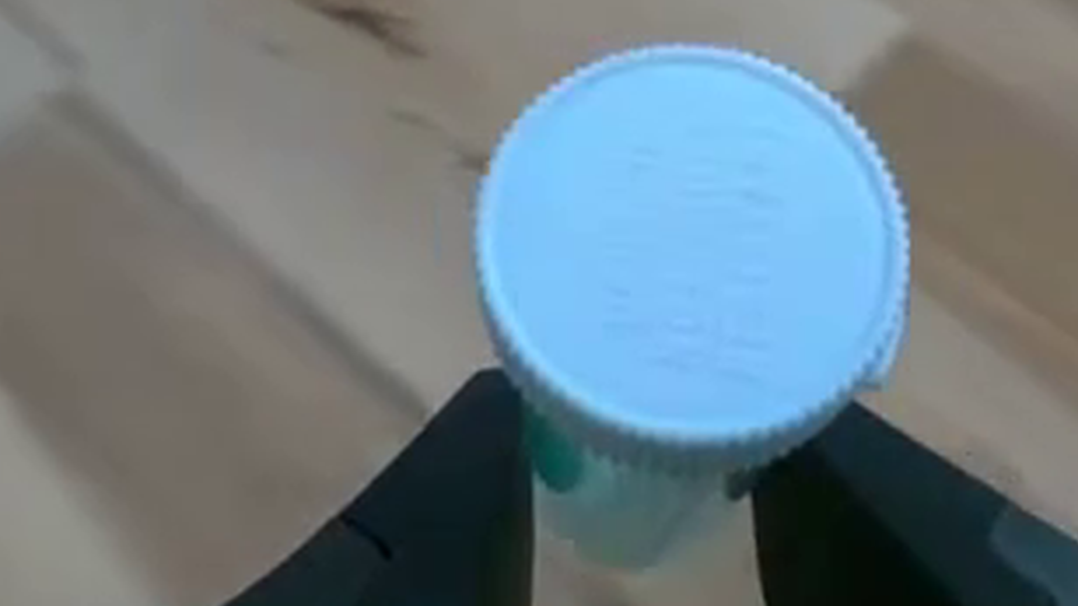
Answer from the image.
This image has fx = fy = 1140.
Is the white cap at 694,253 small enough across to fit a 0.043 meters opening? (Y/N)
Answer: Y
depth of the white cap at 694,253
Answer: about 7.1 centimeters
